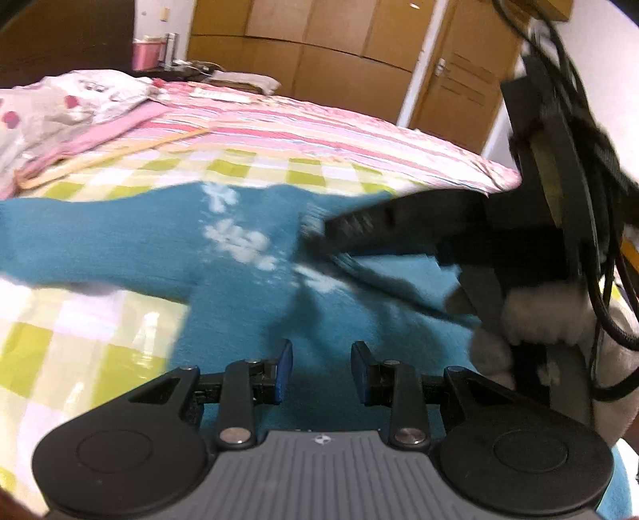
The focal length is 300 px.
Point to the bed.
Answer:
(80,320)

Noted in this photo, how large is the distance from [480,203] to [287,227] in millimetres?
204

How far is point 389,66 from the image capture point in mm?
1750

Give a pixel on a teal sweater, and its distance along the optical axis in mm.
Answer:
[248,288], 206 mm

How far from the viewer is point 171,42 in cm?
93.3

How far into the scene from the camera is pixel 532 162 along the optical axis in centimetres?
7.7

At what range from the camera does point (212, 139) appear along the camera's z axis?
53.1 centimetres

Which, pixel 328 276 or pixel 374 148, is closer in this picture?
pixel 328 276

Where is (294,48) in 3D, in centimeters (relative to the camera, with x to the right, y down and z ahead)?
(-19.7, -161.8, 164.0)

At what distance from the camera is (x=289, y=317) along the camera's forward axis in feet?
0.667

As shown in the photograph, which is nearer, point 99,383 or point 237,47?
point 99,383

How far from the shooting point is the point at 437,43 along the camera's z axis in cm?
195.0

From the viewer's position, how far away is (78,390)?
0.427ft

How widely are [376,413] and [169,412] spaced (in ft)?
0.443

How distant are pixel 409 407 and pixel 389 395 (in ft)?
0.087

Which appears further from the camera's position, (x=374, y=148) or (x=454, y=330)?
(x=374, y=148)

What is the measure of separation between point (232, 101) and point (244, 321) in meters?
0.935

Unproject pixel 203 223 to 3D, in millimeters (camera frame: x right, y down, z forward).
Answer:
(-108, -50, 255)

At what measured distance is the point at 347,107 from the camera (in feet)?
6.489
